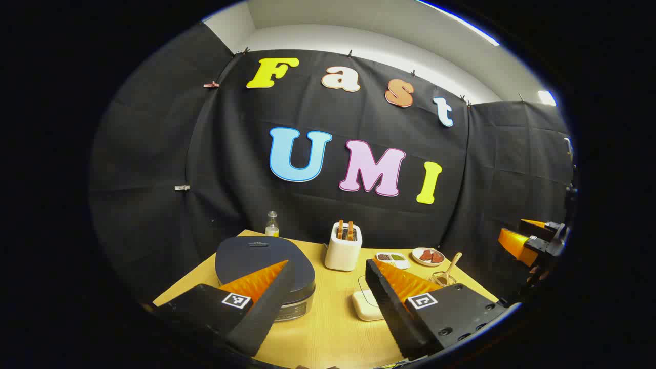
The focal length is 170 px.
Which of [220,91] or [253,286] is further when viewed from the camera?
[220,91]

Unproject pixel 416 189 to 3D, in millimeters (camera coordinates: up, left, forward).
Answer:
(-13, -510, 859)

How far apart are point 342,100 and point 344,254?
880 mm

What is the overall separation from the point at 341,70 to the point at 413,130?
24.55 inches

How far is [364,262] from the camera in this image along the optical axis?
66.0cm

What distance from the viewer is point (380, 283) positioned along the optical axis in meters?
0.101

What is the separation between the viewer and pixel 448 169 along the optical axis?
85.4 cm

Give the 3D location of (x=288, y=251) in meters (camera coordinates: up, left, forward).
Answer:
(-0.199, 0.111, 0.408)

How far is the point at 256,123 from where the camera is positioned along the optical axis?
2.577 ft

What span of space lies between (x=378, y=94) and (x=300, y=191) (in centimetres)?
82.2

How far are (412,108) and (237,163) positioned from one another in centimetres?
110.5

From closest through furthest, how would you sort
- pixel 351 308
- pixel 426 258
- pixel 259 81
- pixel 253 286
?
1. pixel 253 286
2. pixel 351 308
3. pixel 426 258
4. pixel 259 81

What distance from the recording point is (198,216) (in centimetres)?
74.2

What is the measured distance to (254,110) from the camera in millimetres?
772

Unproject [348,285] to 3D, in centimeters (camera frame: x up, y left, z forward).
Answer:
(-39.4, -6.9, 48.3)

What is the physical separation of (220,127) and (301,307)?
1.020 metres

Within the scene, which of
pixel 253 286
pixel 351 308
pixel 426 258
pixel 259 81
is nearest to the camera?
pixel 253 286

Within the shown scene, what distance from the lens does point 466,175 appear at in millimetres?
832

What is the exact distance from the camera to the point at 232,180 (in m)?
0.775

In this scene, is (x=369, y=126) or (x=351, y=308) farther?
(x=369, y=126)

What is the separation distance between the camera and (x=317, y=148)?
826 mm

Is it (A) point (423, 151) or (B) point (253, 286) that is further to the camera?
(A) point (423, 151)

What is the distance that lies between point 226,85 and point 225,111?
0.822 ft
